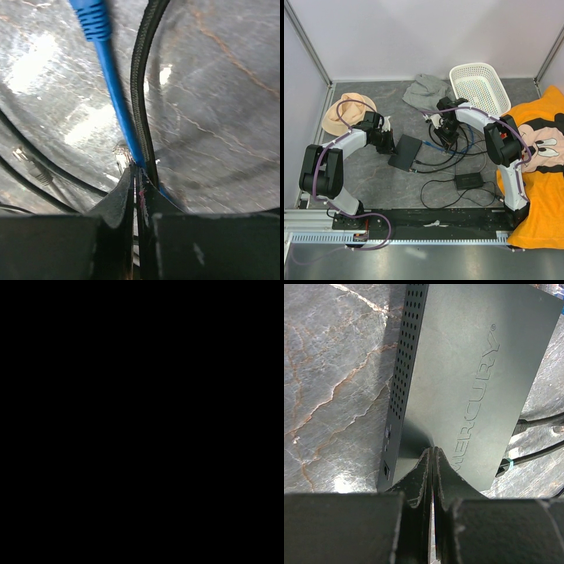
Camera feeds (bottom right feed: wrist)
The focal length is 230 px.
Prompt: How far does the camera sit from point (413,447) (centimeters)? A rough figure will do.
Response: 14 cm

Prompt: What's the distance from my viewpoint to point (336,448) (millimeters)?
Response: 150 mm

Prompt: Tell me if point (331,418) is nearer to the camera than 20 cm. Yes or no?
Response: yes

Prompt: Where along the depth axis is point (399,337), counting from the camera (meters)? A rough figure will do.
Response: 0.13 m

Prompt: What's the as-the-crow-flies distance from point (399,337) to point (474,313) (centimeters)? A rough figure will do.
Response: 4 cm

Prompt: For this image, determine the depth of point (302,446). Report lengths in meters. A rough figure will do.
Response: 0.14 m

